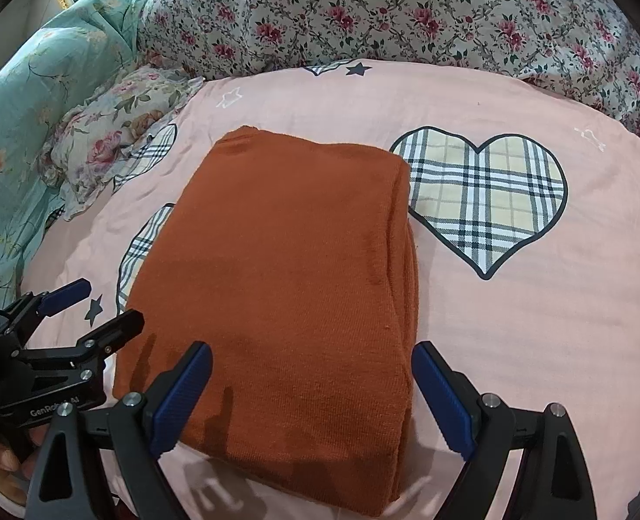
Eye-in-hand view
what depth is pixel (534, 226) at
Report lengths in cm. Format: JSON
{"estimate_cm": 18.6}

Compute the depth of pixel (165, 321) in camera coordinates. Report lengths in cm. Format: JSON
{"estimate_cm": 17.9}

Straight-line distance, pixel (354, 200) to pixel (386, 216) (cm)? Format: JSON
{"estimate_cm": 3.2}

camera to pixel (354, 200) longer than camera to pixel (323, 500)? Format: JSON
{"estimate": true}

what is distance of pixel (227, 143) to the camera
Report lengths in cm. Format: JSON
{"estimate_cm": 29.2}

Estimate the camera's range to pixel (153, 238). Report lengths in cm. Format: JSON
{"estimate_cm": 30.2}

